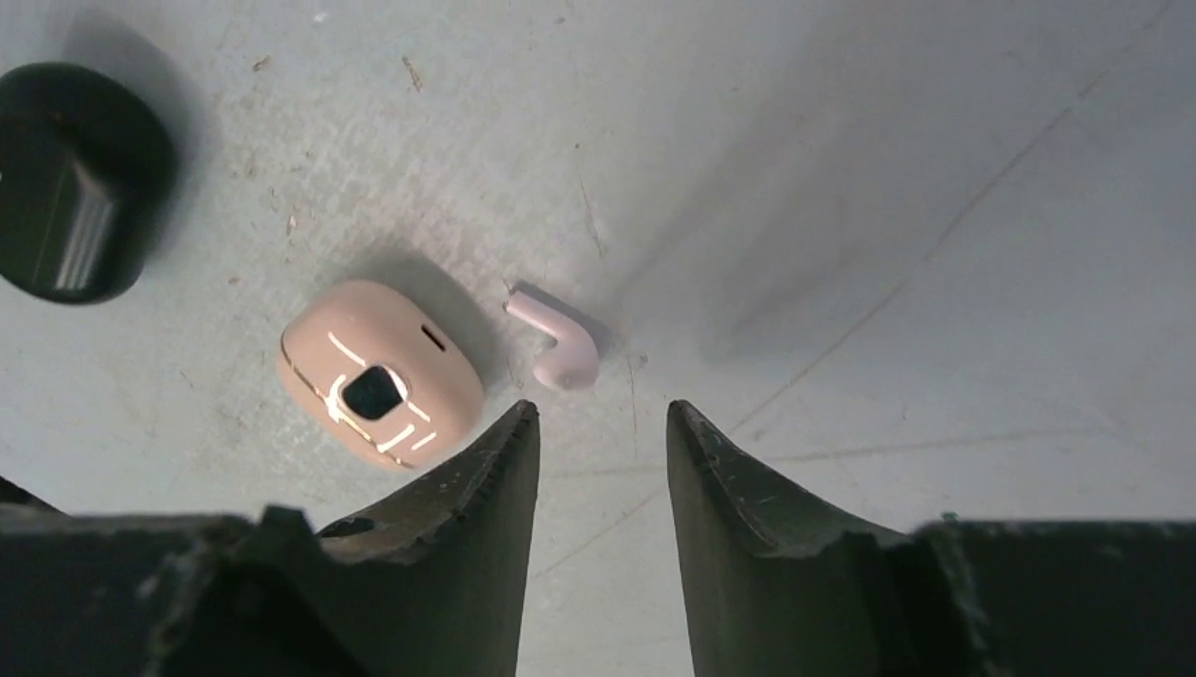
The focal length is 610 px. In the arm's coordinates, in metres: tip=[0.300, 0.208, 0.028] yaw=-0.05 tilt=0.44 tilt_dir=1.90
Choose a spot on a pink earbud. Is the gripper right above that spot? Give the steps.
Pink earbud: at (576, 357)
Spot straight below the gripper: (613, 371)
Error right in the image ≈ -0.010 m
Error up in the image ≈ 0.003 m
Image right, in the arm's axes = (cos(yaw), sin(yaw)) = (cos(-0.05), sin(-0.05)) = (0.999, -0.050)
Image up, in the arm's axes = (-sin(yaw), cos(yaw)) = (0.050, 0.999)
Move = error right * image right + error up * image up = -0.010 * (0.999, -0.050) + 0.003 * (0.050, 0.999) = (-0.010, 0.003) m
Target = tip + move = (0.300, 0.208) + (-0.010, 0.003) = (0.290, 0.211) m
Length of the move = sqrt((-0.010)^2 + 0.003^2) = 0.010 m
Lined up (within 0.02 m)? 0.010 < 0.02, so yes
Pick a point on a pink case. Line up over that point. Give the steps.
Pink case: at (378, 392)
Spot straight below the gripper: (613, 371)
Error right in the image ≈ -0.055 m
Error up in the image ≈ 0.003 m
Image right, in the arm's axes = (cos(yaw), sin(yaw)) = (cos(-0.05), sin(-0.05)) = (0.999, -0.050)
Image up, in the arm's axes = (-sin(yaw), cos(yaw)) = (0.050, 0.999)
Move = error right * image right + error up * image up = -0.055 * (0.999, -0.050) + 0.003 * (0.050, 0.999) = (-0.055, 0.006) m
Target = tip + move = (0.300, 0.208) + (-0.055, 0.006) = (0.245, 0.214) m
Length of the move = sqrt((-0.055)^2 + 0.006^2) = 0.055 m
Lined up already (within 0.02 m)? 0.055 >= 0.02, so no
